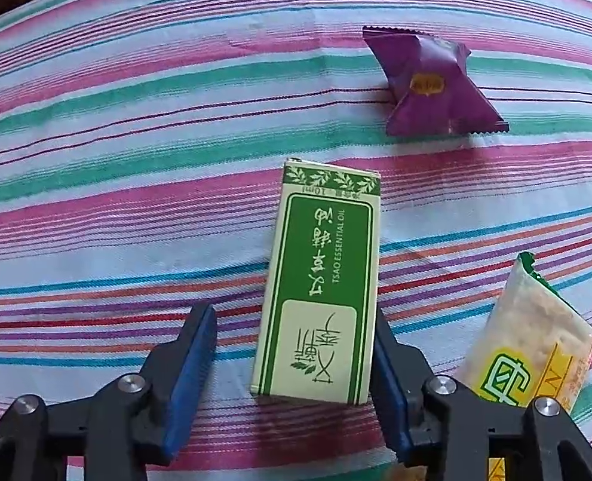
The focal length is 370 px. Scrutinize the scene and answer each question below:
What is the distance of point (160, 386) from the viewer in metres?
0.079

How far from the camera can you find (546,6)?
206 mm

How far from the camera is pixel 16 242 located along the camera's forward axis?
5.03 inches

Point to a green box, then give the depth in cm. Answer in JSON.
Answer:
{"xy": [319, 287], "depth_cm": 9.6}

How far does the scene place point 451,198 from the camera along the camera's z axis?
0.140m

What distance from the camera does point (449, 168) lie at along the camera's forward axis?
145mm

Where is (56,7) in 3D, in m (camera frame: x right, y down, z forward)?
(-0.183, -0.176, 0.195)

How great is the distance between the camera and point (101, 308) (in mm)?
121

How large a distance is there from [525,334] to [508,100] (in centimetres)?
12.8

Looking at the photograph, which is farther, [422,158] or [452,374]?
[422,158]

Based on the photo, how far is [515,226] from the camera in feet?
0.446

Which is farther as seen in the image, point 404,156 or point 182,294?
point 404,156

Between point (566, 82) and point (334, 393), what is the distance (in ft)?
0.752

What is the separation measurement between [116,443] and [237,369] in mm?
59

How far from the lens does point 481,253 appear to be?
13.2cm

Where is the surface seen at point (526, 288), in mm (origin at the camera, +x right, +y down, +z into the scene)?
(78, 17, 106)

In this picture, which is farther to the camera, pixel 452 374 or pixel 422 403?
pixel 452 374

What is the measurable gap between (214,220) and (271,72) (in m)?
0.080
